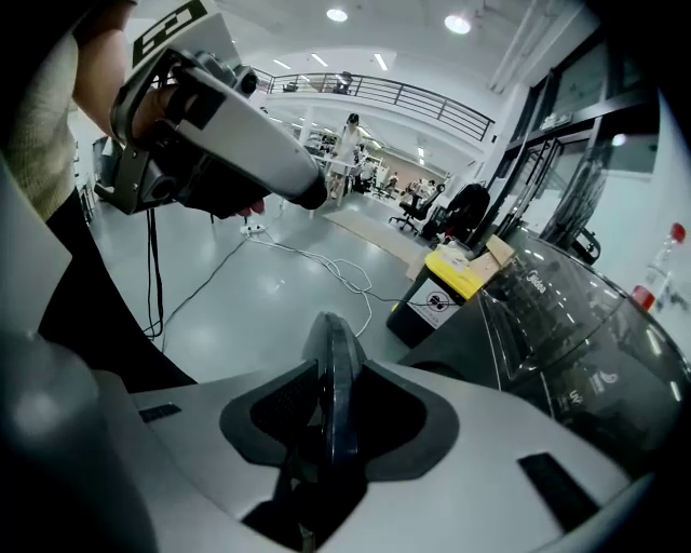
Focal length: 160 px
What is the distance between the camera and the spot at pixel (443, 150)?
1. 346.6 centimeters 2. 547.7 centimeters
1
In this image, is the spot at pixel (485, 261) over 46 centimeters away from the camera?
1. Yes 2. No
1
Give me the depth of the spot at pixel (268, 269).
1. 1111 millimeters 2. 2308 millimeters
1
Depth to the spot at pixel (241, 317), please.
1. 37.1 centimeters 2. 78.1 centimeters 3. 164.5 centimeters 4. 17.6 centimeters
2
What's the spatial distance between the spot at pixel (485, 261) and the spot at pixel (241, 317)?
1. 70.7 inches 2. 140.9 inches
1
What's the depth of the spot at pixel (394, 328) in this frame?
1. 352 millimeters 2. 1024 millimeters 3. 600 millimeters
2
